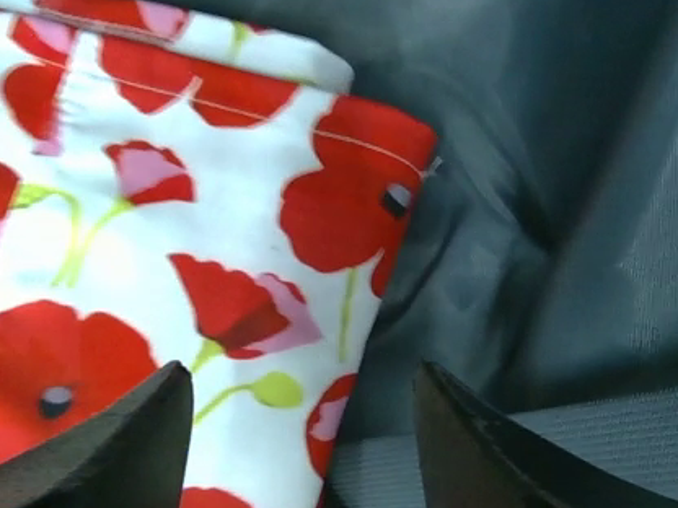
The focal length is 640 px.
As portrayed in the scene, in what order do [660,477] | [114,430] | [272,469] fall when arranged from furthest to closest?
[272,469] → [660,477] → [114,430]

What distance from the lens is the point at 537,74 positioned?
0.191 meters

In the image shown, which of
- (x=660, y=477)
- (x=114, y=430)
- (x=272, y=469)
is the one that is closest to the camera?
(x=114, y=430)

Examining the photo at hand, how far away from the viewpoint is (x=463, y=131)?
20.0cm

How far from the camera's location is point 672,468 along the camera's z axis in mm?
139

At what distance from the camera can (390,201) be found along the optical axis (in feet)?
0.595

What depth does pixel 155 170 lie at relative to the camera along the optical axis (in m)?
0.191

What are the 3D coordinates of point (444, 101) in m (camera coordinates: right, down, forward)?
(0.033, -0.047, 0.203)

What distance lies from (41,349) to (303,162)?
97 mm

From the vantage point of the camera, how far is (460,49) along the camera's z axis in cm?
20.3

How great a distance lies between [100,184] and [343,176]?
7.3 centimetres

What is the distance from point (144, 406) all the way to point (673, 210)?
124 mm

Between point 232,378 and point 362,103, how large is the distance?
87 mm

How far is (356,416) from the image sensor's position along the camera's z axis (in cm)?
20.3

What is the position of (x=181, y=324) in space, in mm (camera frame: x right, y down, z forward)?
(-46, 21, 184)

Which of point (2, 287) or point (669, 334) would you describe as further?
point (2, 287)

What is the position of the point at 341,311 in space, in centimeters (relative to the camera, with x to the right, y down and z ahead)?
(0.1, 1.6, 18.0)

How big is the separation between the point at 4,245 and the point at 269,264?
8.1 centimetres

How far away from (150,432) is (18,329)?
106 millimetres

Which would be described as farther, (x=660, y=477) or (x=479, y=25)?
(x=479, y=25)

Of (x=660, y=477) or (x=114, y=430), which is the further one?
(x=660, y=477)

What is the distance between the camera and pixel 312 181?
0.601 ft

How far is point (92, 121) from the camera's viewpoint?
193 millimetres
